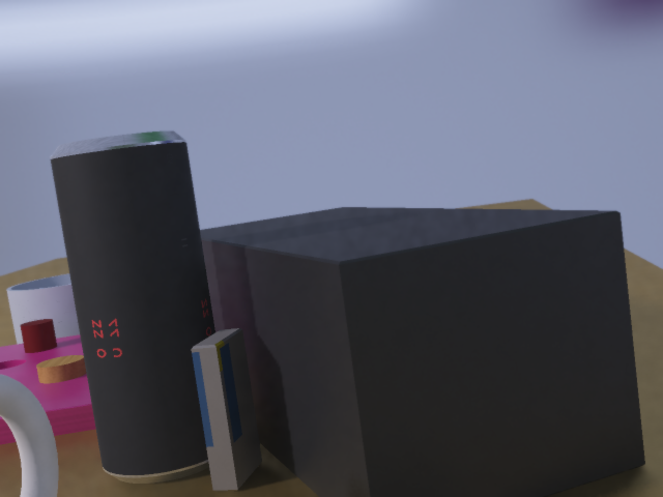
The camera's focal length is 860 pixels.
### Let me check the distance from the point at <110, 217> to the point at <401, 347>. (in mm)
129

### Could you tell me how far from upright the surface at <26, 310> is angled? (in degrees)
1

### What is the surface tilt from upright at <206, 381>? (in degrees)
0

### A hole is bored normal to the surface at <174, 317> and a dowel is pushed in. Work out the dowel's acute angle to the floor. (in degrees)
0

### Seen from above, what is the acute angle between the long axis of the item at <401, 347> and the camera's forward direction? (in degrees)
21

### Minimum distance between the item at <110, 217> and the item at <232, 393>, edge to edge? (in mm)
7

